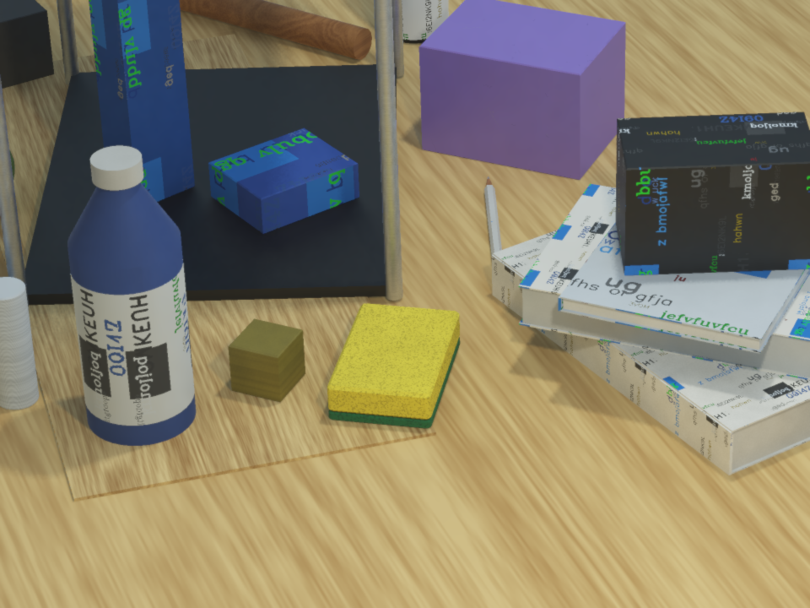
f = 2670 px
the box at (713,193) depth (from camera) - 5.3 ft
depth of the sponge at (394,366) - 5.4 ft
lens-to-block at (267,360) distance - 5.4 ft
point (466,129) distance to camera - 6.2 ft
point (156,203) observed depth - 5.1 ft
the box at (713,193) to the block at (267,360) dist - 1.0 ft
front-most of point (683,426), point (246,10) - point (683,426)
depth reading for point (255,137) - 6.3 ft
